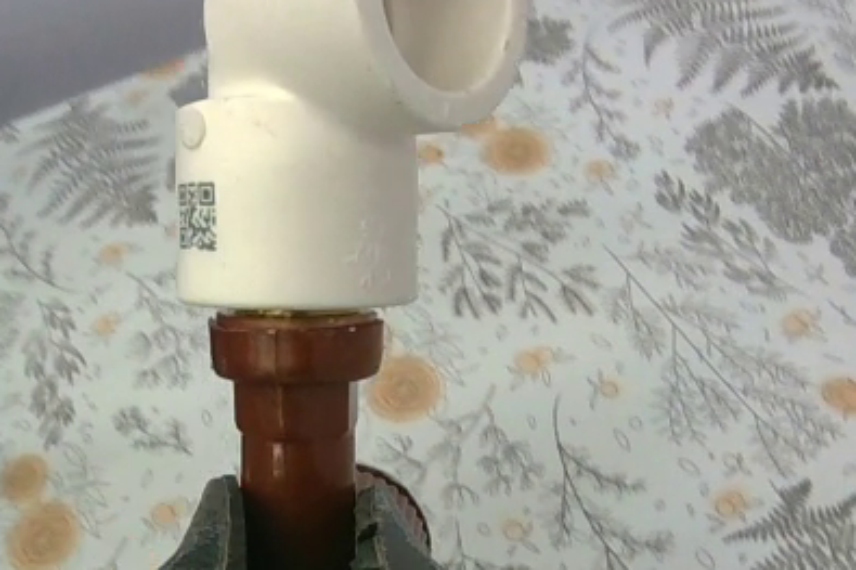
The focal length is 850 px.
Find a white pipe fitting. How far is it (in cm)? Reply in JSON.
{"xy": [362, 9], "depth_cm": 9.9}
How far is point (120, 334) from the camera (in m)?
0.50
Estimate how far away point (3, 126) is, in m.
0.64
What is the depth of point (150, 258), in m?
0.53
